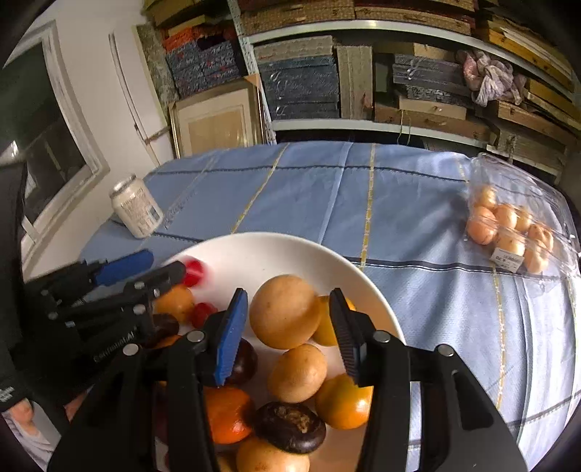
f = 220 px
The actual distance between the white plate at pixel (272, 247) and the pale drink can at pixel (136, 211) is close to 22.6 cm.
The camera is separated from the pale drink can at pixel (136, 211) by 27.3 cm.
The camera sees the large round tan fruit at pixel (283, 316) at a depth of 11.7 cm.
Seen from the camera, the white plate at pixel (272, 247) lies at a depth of 20.1 cm.
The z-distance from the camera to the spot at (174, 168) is 46.1 cm.
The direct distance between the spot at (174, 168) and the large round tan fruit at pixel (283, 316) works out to 48.2 cm.
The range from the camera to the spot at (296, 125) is 108.6 cm.
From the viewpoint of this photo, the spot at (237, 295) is 11.2 cm away.
